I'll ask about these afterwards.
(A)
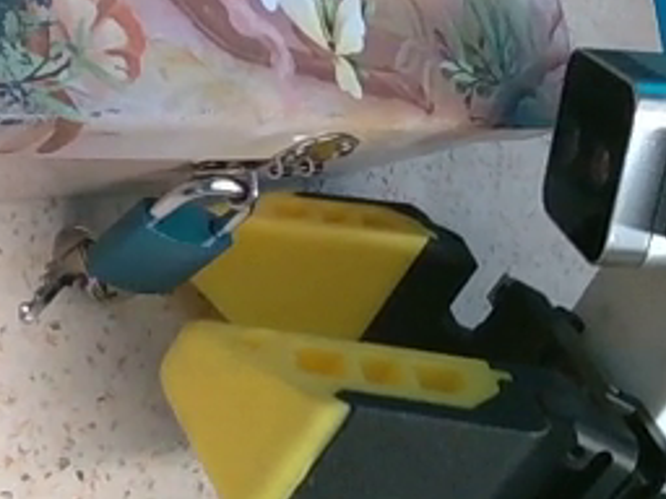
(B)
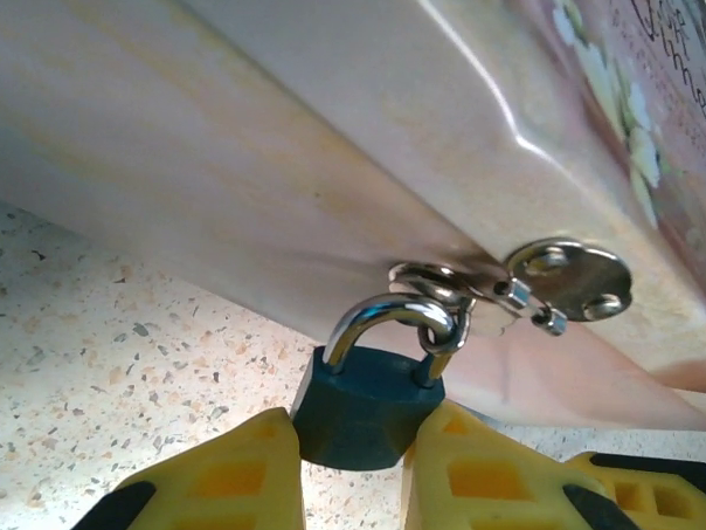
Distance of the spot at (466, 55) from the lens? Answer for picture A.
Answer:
Maybe 9.4 in.
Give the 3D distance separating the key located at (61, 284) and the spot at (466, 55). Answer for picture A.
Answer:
My estimate is 4.3 in.
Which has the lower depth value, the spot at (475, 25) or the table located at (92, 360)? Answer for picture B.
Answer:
The spot at (475, 25) is nearer.
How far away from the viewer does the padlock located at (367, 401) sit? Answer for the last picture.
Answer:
Looks like 3.1 in.
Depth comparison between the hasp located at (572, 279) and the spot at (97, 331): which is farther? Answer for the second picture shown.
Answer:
I'd go with the spot at (97, 331).
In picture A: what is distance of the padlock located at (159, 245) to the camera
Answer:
It's about 8.7 in away.
